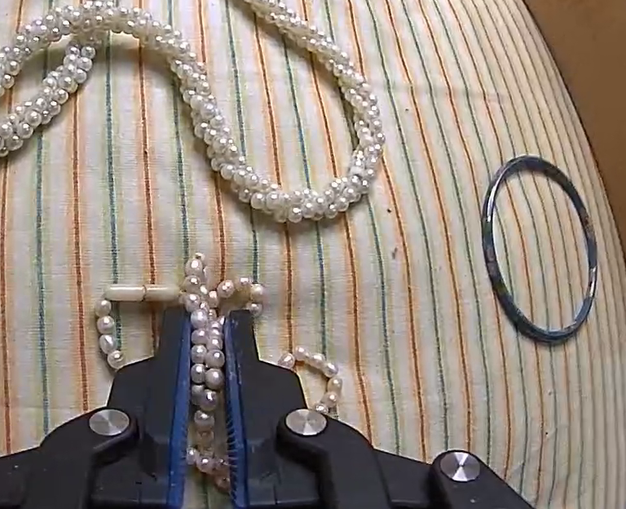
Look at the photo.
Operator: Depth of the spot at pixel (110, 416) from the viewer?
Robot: Maybe 7.7cm.
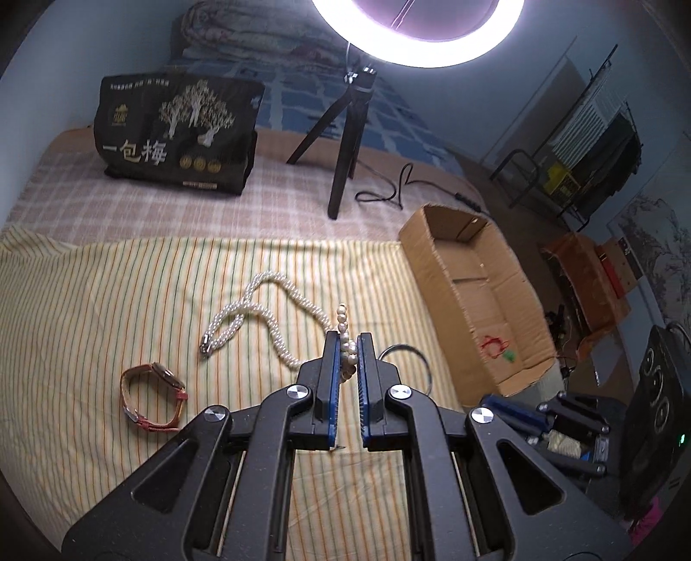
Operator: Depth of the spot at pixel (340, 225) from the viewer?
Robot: Maybe 34.9cm.
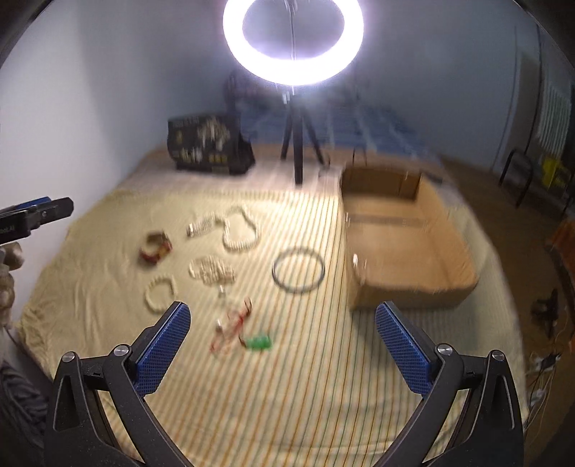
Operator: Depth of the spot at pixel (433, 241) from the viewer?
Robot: Maybe 30.2cm.
